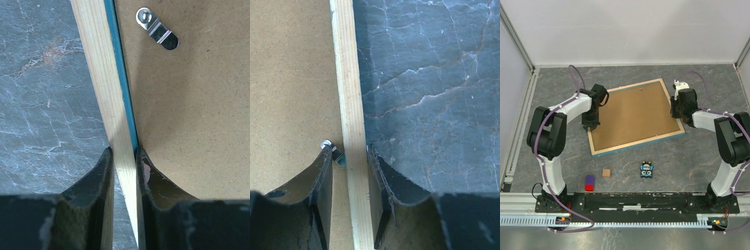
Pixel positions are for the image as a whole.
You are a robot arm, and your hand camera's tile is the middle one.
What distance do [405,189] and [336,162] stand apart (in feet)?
0.291

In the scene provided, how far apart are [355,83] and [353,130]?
31 millimetres

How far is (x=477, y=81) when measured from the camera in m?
0.166

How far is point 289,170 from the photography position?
0.157 m

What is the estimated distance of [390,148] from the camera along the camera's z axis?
0.164 metres

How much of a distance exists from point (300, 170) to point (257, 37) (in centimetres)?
9.9

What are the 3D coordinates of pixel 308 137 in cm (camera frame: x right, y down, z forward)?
(-4.8, 0.9, 15.8)

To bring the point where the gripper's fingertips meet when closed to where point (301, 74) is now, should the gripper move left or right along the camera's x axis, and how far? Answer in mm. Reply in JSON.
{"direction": "left", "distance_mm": 37}

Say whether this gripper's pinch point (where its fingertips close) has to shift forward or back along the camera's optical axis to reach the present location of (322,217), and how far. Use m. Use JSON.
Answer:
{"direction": "back", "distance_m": 0.066}

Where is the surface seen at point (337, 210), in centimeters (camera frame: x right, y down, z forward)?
(-2.7, 6.2, 16.3)

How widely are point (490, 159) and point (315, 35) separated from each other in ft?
0.499

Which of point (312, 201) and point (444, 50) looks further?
point (444, 50)

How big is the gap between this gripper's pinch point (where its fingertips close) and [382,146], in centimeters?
2.6

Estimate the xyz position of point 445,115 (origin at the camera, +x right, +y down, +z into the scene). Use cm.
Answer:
(4.9, -0.7, 16.6)

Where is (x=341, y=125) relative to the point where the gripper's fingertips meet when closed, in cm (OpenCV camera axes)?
(-0.9, -1.7, 1.1)

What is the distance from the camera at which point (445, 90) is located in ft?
0.541

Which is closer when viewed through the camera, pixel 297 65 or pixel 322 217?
pixel 322 217

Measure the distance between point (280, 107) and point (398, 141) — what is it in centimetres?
8.8

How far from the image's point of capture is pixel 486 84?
167 millimetres

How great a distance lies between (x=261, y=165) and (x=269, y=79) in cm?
6.2

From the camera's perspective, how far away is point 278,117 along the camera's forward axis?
0.155m

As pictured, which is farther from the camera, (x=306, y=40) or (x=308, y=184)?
(x=306, y=40)

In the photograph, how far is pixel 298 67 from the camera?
0.155 metres

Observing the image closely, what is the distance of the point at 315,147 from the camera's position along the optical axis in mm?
159

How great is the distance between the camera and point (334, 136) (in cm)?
15.9
